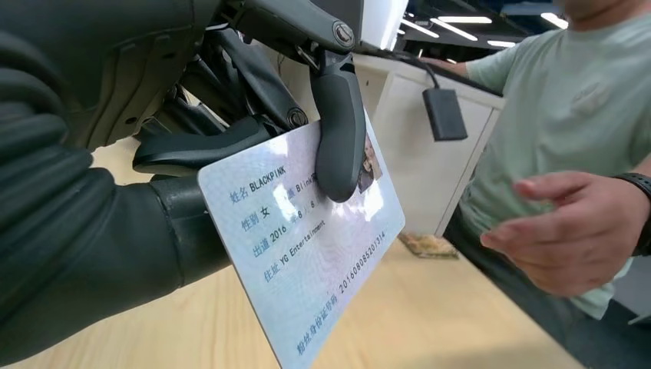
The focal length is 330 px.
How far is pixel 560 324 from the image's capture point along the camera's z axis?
571 millimetres

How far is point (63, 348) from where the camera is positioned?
0.21 m

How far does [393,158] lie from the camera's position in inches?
18.25

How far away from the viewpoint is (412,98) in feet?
1.42

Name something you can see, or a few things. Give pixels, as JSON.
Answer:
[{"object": "ID card", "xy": [303, 238]}]
